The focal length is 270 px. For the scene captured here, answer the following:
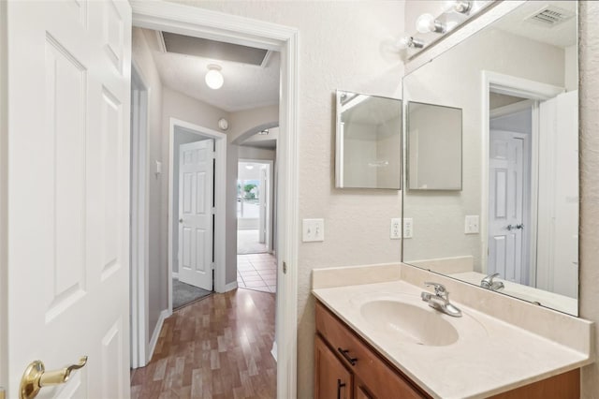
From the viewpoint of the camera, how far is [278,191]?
4.73ft

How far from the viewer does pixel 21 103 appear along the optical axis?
1.67ft

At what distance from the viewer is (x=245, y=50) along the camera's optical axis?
2158 millimetres

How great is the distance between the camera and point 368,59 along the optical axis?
1.50 m

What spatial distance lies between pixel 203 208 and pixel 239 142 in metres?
1.05

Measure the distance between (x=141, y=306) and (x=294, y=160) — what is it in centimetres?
172

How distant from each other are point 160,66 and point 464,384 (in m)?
2.95

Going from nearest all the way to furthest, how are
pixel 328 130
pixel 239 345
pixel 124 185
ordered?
pixel 124 185 → pixel 328 130 → pixel 239 345

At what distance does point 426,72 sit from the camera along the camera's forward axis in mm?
1423

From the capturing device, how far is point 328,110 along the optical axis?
4.71 ft

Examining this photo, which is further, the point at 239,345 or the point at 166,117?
the point at 166,117

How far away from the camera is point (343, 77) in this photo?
1.46 metres

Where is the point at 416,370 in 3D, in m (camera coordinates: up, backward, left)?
(-0.46, -0.73, -0.31)

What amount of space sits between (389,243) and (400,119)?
2.36 ft

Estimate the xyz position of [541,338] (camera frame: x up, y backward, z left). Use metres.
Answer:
(-0.47, -0.92, -0.81)

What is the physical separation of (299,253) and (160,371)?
156 centimetres

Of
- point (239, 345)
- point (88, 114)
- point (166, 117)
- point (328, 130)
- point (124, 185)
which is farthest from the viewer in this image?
point (166, 117)

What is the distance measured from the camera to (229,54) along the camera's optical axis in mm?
2219

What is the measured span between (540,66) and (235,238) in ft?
11.6

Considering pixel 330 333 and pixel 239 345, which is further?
pixel 239 345

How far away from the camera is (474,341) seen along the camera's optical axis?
0.90 m

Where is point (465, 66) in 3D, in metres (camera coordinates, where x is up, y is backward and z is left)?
(0.60, -1.24, -0.76)

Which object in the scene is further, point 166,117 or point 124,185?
point 166,117
